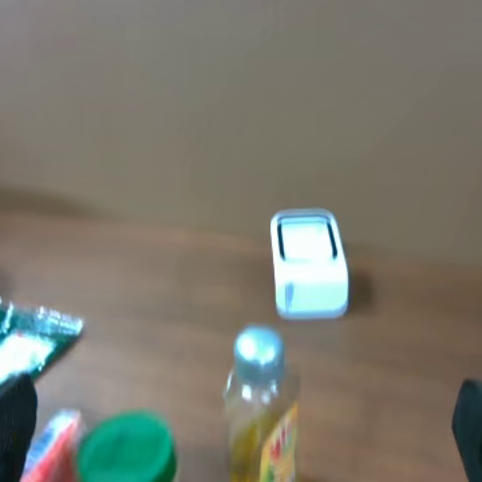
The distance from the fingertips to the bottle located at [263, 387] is 18 cm.
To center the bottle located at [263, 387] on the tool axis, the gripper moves 1 cm to the right and 12 cm down.
